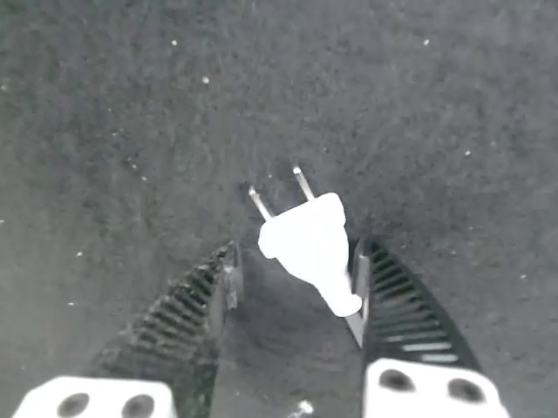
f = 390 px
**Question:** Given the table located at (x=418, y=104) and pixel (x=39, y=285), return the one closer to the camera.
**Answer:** table located at (x=418, y=104)

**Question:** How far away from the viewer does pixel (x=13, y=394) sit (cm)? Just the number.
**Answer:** 16.1

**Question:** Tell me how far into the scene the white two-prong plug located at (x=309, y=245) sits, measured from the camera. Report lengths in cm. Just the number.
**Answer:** 11.7

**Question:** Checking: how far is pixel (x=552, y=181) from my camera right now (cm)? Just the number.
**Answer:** 10.5

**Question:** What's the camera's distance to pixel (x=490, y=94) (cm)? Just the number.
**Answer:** 9.5

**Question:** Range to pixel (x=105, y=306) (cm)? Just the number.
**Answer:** 13.5

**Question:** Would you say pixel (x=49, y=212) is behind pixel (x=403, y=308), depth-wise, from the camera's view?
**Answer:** yes

